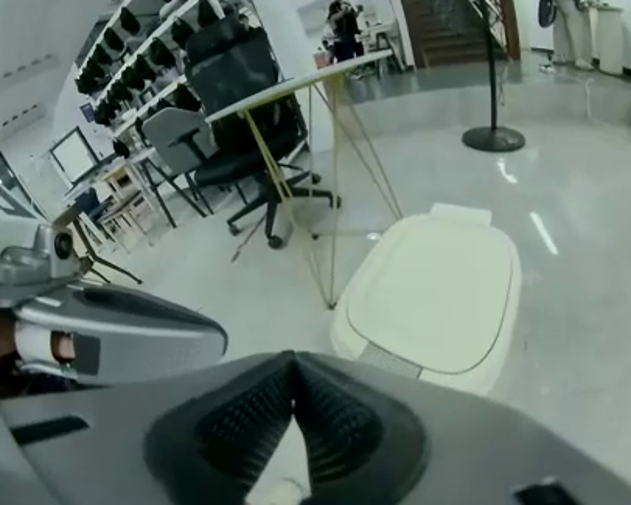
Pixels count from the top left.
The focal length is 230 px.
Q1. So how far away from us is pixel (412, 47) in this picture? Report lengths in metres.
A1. Roughly 2.444m from the viewpoint.

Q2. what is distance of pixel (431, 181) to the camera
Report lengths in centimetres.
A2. 114.7cm, roughly.

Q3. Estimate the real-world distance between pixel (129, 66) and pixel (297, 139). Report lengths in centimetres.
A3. 179.2cm or so.

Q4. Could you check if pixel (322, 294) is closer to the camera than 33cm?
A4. no

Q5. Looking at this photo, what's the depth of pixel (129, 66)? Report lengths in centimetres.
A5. Estimated at 123.7cm.

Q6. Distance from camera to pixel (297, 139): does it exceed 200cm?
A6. no

